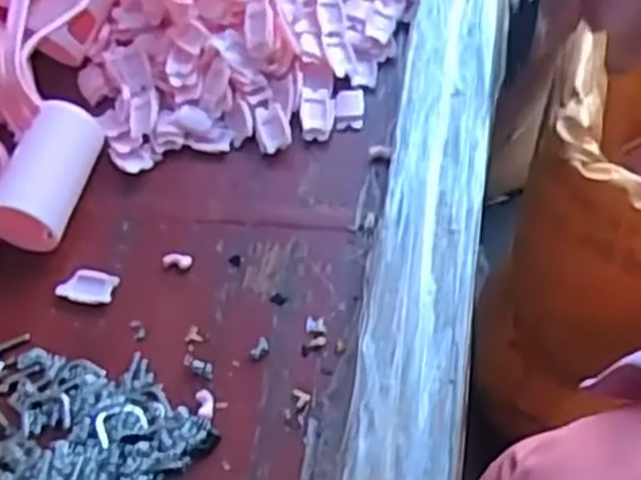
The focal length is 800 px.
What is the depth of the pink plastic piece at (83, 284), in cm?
34.3
